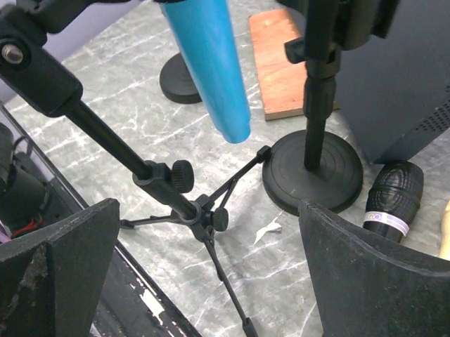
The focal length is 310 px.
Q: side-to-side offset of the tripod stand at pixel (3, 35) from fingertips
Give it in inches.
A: About 2.6 in left, I think.
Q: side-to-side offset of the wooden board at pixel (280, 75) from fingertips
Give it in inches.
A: About 3.5 in right, I think.
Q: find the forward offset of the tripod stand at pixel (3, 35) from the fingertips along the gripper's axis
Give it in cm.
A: 1.6 cm ahead.
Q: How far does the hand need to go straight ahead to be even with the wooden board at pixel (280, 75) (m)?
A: Around 0.288 m forward.
